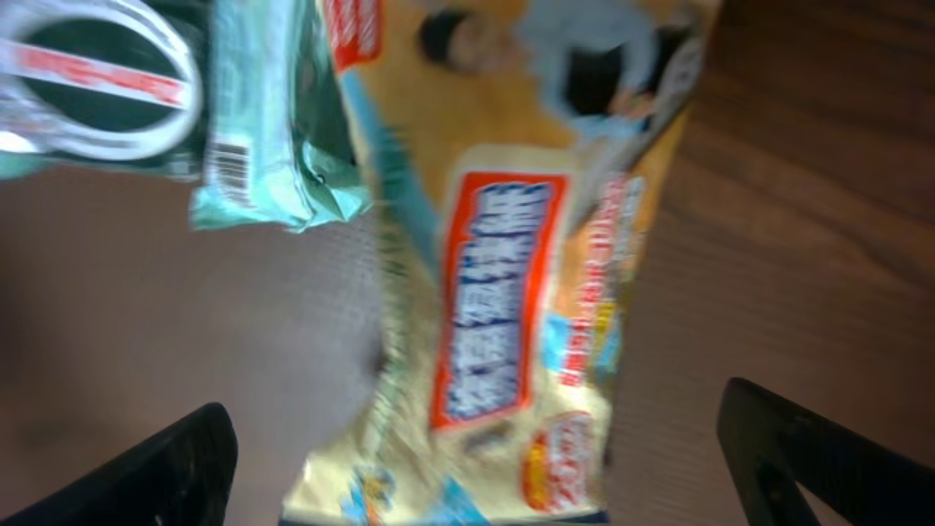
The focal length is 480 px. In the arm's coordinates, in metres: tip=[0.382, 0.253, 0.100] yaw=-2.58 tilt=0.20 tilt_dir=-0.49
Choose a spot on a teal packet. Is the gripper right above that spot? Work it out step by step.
Teal packet: at (281, 170)
Going straight down, the gripper lands at: (490, 277)
Error right in the picture ≈ -0.066 m
Error up in the picture ≈ 0.047 m
Picture right, in the arm's axes = (cos(yaw), sin(yaw)) = (cos(-2.58), sin(-2.58)) = (-0.846, -0.533)
Picture up, in the arm's axes = (-sin(yaw), cos(yaw)) = (0.533, -0.846)
Move = error right × picture right + error up × picture up = -0.066 × (-0.846, -0.533) + 0.047 × (0.533, -0.846) = (0.081, -0.005) m
New position = tip + move = (0.382, 0.253) + (0.081, -0.005) = (0.463, 0.248) m
Distance to move = √(0.081² + (-0.005)²) = 0.081 m
Lined up (within 0.02 m)? 0.081 ≥ 0.02, so no
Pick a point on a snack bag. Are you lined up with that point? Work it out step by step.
Snack bag: at (102, 59)
Going straight down, the gripper lands at: (490, 277)
Error right in the picture ≈ -0.126 m
Error up in the picture ≈ 0.082 m
Picture right, in the arm's axes = (cos(yaw), sin(yaw)) = (cos(-2.58), sin(-2.58)) = (-0.846, -0.533)
Picture up, in the arm's axes = (-sin(yaw), cos(yaw)) = (0.533, -0.846)
Move = error right × picture right + error up × picture up = -0.126 × (-0.846, -0.533) + 0.082 × (0.533, -0.846) = (0.150, -0.002) m
New position = tip + move = (0.382, 0.253) + (0.150, -0.002) = (0.532, 0.251) m
Distance to move = √(0.150² + (-0.002)²) = 0.150 m
Lined up (within 0.02 m)? 0.150 ≥ 0.02, so no
